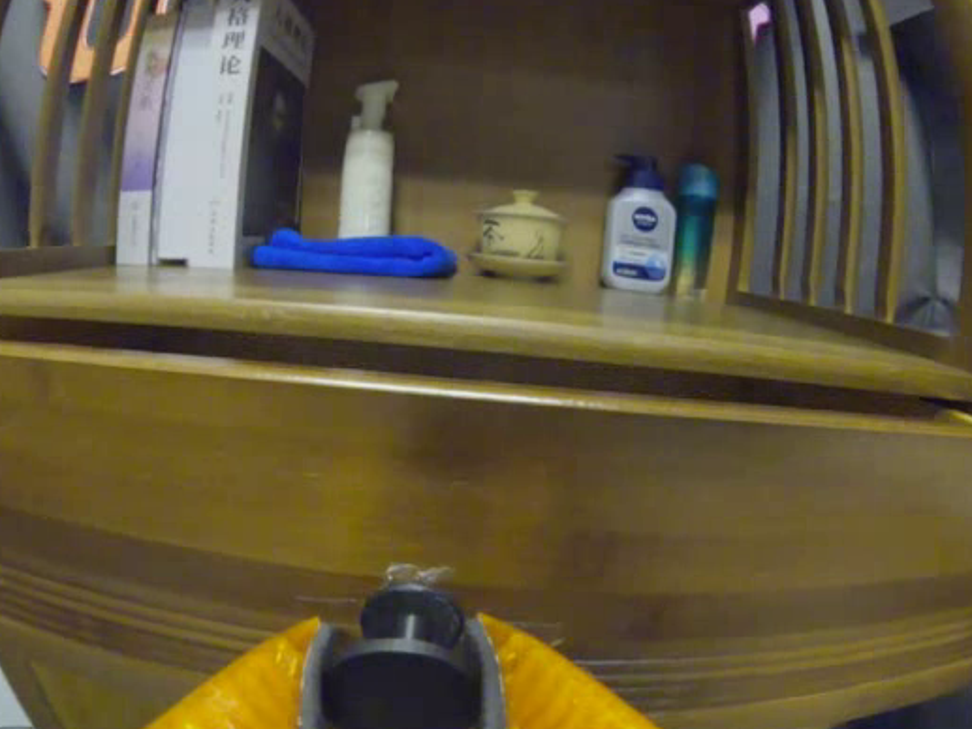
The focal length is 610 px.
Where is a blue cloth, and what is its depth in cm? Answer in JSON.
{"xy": [397, 256], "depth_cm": 40.4}
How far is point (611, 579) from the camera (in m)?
0.144
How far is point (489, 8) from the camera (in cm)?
46.1
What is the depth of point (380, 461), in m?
0.143
